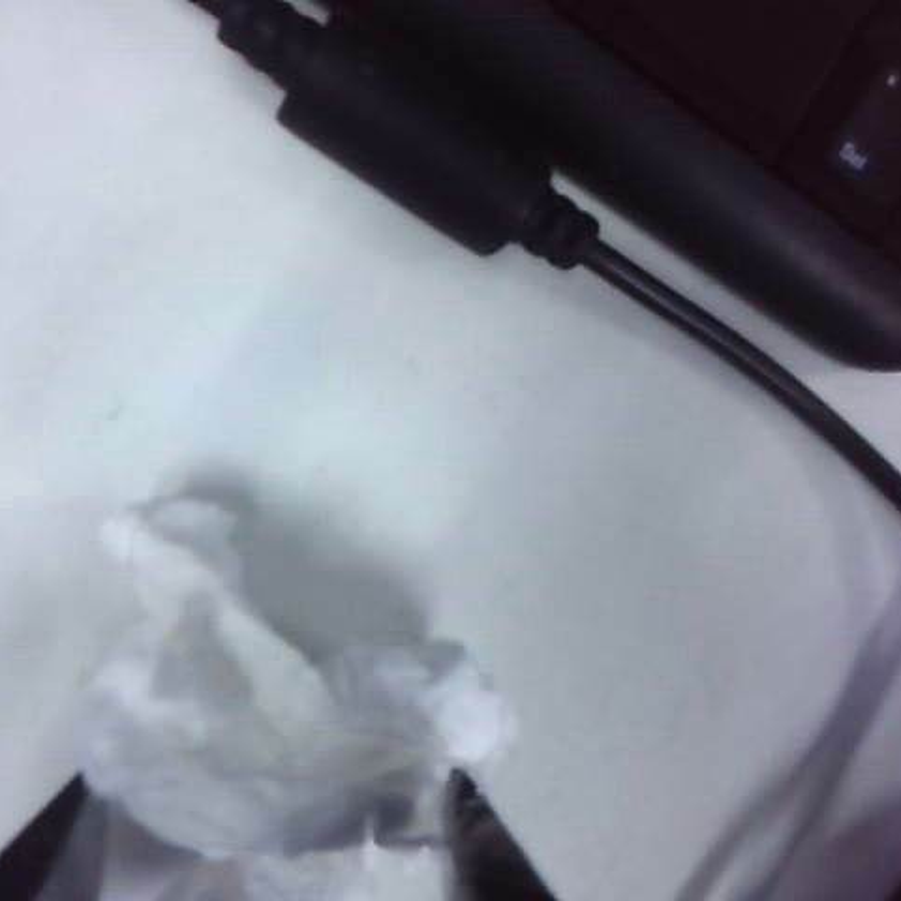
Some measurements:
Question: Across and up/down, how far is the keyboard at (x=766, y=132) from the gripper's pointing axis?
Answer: It's 6.2 cm right and 5.8 cm up in the gripper's frame.

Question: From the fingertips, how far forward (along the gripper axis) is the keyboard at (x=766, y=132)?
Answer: About 5.7 cm along the axis.

